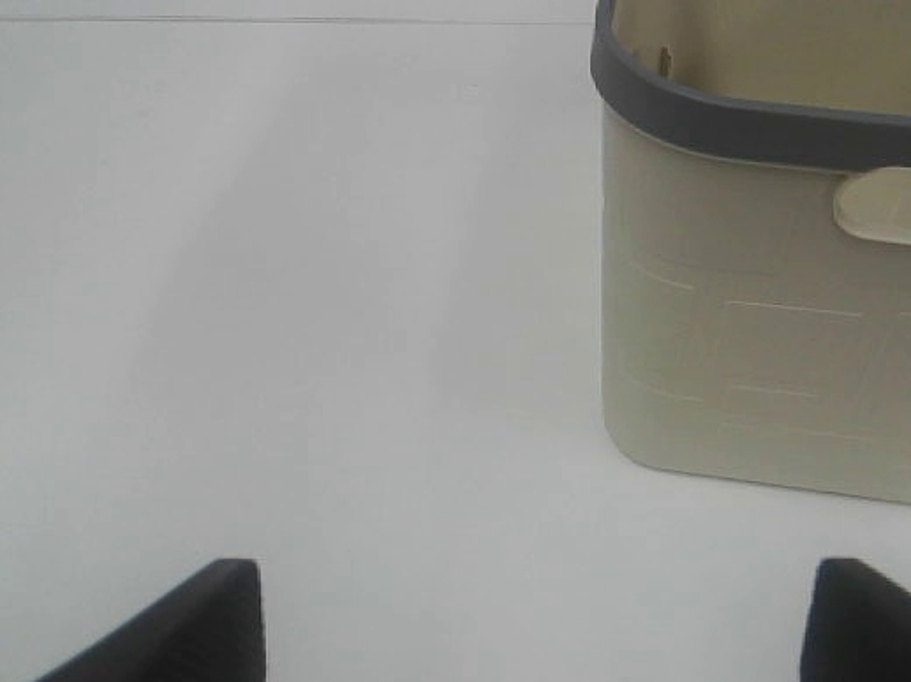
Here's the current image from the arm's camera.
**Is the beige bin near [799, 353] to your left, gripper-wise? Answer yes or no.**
No.

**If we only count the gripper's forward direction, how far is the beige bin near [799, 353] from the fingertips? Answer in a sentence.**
Along where the gripper points, the separation between its tips and the beige bin near [799, 353] is 21 cm.

